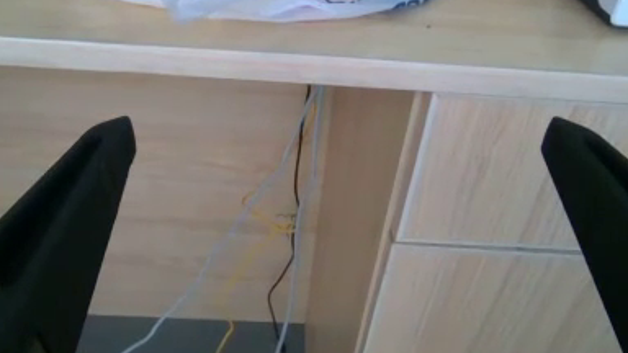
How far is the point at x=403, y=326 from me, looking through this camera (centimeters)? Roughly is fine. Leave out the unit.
48

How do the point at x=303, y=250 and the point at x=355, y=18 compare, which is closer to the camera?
point at x=355, y=18

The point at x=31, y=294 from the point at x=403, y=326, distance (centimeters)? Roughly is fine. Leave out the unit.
43

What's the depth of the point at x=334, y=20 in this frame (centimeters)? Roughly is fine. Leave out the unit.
35

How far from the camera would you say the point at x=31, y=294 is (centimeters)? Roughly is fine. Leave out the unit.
8

